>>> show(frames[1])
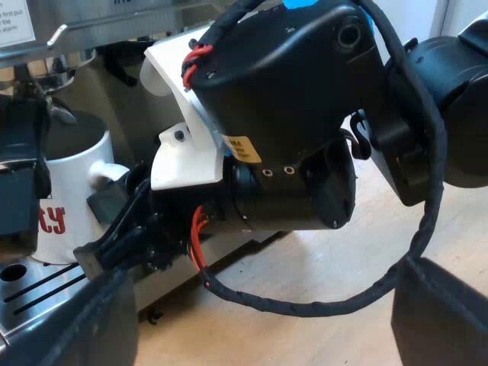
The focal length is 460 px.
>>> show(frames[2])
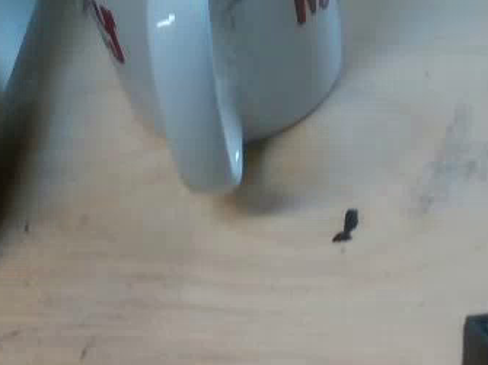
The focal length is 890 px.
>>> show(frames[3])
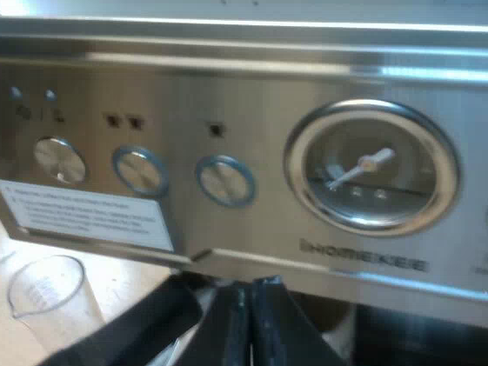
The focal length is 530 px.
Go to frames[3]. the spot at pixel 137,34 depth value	0.152 metres
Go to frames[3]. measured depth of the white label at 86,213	0.205 metres
